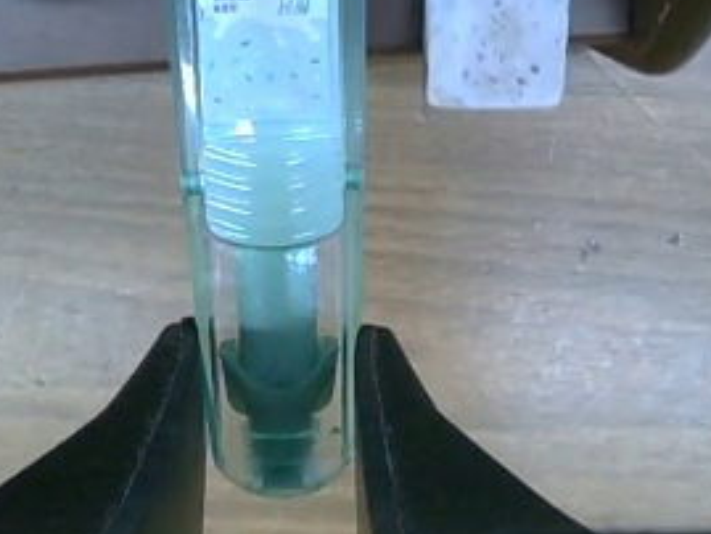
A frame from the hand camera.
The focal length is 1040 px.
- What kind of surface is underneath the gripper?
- A wood-grain surface
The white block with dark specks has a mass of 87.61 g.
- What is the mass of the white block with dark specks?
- 87.61 g
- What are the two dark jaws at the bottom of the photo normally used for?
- Gripping objects
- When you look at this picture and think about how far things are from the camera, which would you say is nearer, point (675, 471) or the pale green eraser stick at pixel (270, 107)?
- The pale green eraser stick at pixel (270, 107).
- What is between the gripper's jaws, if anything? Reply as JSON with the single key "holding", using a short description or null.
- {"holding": "translucent green plastic object with a rounded end"}
